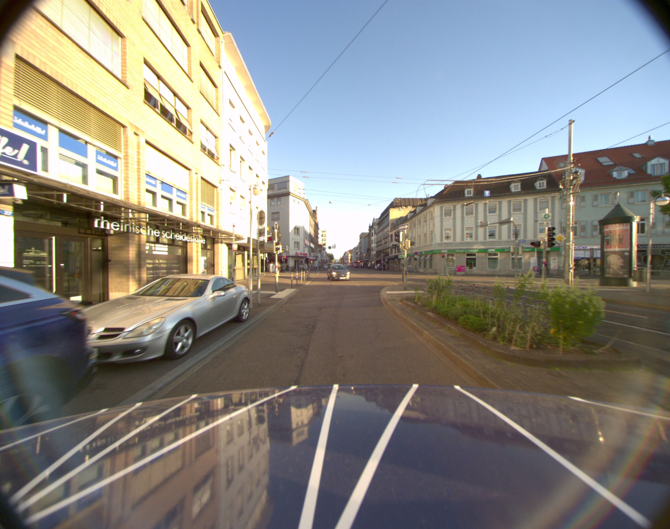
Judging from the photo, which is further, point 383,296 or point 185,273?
point 185,273

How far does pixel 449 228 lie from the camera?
36.5 metres

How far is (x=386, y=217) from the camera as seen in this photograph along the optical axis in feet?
246

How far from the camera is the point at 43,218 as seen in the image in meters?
7.47

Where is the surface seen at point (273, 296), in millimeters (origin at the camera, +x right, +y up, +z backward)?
(-3156, -1472, -11757)

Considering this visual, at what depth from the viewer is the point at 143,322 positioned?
366cm

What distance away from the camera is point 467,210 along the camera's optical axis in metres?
35.5

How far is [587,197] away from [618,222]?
70.5ft

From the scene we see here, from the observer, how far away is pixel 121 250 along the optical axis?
27.4ft

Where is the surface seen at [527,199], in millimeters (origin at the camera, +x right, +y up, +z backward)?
(26306, 9275, -32360)

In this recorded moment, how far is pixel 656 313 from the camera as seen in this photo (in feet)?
24.7

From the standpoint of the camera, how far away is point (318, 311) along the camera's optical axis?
8295 millimetres

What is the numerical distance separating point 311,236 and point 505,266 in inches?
1894

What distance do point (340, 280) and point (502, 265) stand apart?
85.2 ft

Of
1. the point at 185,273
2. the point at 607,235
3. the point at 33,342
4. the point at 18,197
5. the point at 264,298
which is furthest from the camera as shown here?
the point at 607,235

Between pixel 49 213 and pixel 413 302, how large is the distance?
1167 centimetres

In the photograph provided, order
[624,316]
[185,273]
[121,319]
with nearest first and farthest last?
[121,319] → [624,316] → [185,273]

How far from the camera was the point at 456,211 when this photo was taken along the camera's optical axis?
35.9m

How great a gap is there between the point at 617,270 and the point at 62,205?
87.7 ft

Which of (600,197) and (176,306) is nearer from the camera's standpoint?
(176,306)

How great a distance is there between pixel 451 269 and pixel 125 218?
37.8 m

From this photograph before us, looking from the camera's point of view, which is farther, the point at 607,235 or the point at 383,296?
the point at 607,235

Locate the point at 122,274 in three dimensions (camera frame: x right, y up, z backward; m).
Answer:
(-7.60, -0.28, -8.36)
